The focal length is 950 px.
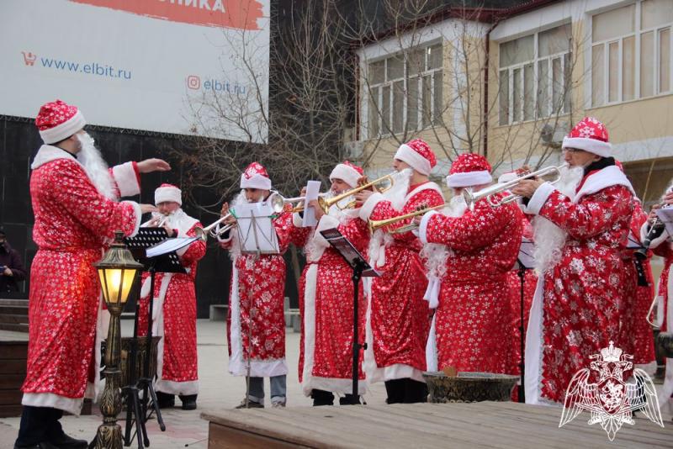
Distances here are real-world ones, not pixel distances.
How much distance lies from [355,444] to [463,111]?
14228 millimetres

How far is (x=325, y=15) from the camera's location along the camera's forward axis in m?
19.8

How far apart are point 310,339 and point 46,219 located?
279 cm

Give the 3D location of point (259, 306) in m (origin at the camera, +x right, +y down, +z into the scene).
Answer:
(-0.69, 0.74, 8.57)

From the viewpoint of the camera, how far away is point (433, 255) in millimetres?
6996

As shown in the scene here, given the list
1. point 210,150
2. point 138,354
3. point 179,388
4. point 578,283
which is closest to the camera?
point 578,283

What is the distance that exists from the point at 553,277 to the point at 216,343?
1158 cm

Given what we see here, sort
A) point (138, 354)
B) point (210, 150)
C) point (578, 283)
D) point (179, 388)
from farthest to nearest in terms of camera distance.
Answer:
1. point (210, 150)
2. point (179, 388)
3. point (138, 354)
4. point (578, 283)

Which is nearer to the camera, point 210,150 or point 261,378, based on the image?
point 261,378

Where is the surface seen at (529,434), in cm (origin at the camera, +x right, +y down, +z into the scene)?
(82, 89, 404)

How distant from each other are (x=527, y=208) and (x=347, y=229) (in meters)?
2.37

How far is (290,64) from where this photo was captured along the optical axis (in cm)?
2108

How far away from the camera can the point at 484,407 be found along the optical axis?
4.98 meters

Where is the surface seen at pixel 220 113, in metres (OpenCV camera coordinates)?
(-2.46, -2.37, 20.22)

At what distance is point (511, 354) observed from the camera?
275 inches

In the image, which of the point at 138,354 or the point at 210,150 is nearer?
the point at 138,354

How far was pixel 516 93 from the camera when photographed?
760 inches

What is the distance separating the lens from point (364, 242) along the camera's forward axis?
26.7ft

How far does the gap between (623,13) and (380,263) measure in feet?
42.6

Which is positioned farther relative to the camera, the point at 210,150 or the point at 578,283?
the point at 210,150

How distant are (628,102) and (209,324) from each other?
1041 cm

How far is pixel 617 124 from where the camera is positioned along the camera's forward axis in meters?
18.8

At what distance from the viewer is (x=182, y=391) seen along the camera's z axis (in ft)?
28.6
